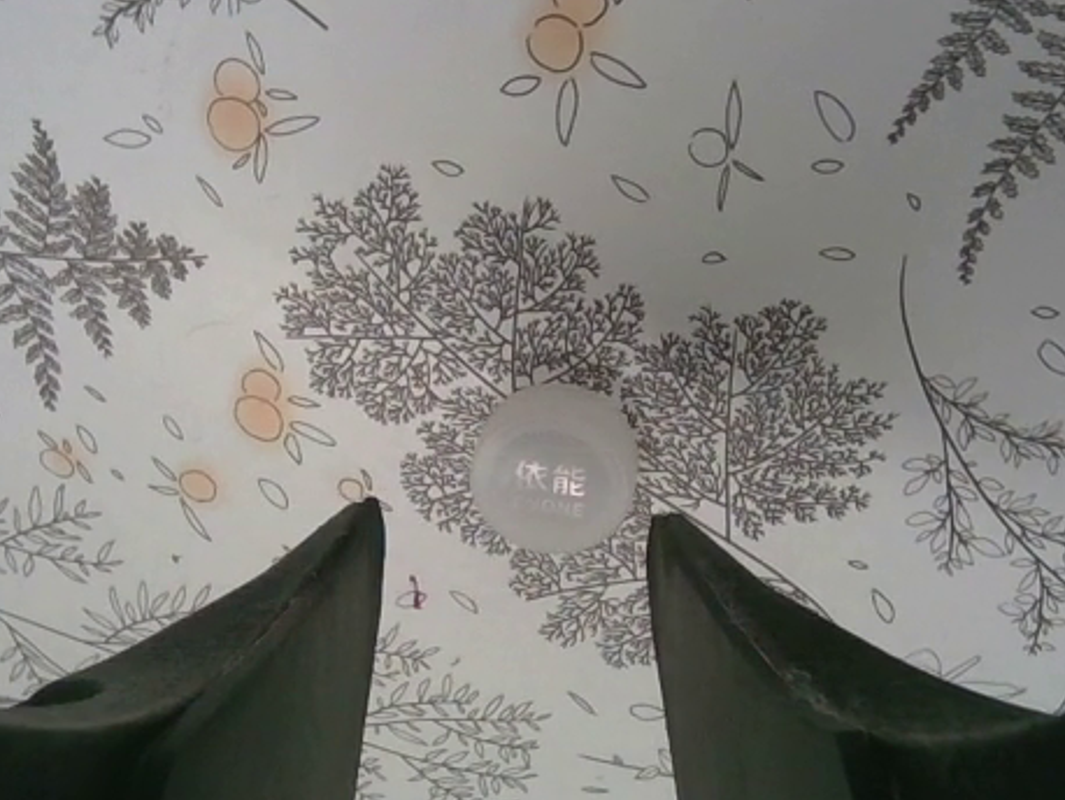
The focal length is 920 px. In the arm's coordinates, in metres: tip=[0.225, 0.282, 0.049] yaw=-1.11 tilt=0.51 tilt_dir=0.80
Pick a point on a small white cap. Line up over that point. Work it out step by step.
Small white cap: pixel (554, 470)
Going straight down, the gripper lands at: (540, 464)
Error right in the image ≈ 0.003 m
Error up in the image ≈ 0.000 m
Image right, in the arm's axes = (cos(yaw), sin(yaw)) = (cos(-1.11), sin(-1.11)) = (0.445, -0.896)
Image up, in the arm's axes = (-sin(yaw), cos(yaw)) = (0.896, 0.445)
Move = error right * image right + error up * image up = 0.003 * (0.445, -0.896) + 0.000 * (0.896, 0.445) = (0.001, -0.003) m
Target = tip + move = (0.225, 0.282) + (0.001, -0.003) = (0.226, 0.279) m
Distance to move = sqrt(0.001^2 + (-0.003)^2) = 0.003 m
Lined up already (within 0.02 m)? 0.003 < 0.02, so yes
